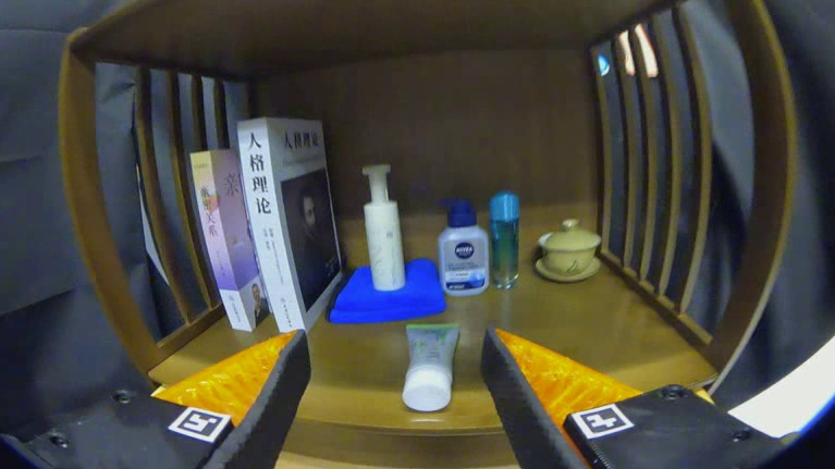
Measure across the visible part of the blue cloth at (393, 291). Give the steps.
Real span ≈ 12.4 cm
Endpoints: (336, 299), (438, 285)
Span in the image = √((438 - 336)² + (299 - 285)²) = 103 px
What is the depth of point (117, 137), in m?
0.66
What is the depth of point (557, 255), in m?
0.42
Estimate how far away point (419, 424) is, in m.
0.21
